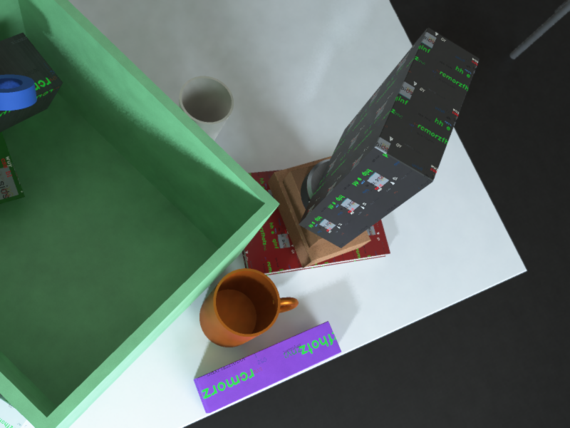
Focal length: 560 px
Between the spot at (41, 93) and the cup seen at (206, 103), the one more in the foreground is the spot at (41, 93).
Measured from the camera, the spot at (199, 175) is 643 millimetres away.
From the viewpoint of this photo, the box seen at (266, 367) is 705 millimetres away.
